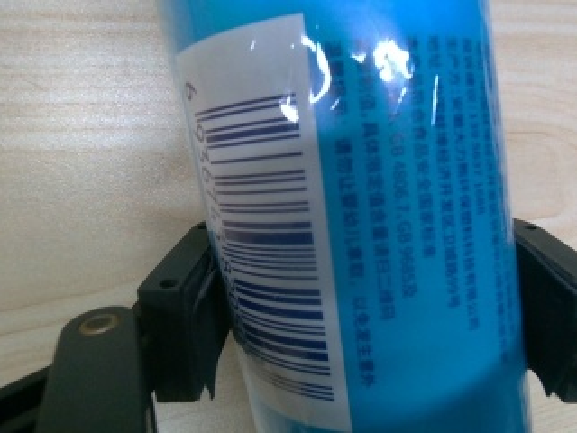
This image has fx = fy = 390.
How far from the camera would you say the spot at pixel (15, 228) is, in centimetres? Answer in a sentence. From the viewpoint of this photo, the spot at pixel (15, 228) is 9.9 cm away.
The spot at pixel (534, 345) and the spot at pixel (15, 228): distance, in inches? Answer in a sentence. The vector from the spot at pixel (534, 345) to the spot at pixel (15, 228) has a length of 4.7 in.
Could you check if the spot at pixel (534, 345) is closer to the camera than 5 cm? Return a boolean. False
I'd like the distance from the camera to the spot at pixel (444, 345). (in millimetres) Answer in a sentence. The spot at pixel (444, 345) appears at a camera distance of 62 mm.
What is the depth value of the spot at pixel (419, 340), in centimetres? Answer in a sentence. From the viewpoint of this photo, the spot at pixel (419, 340) is 6.1 cm away.
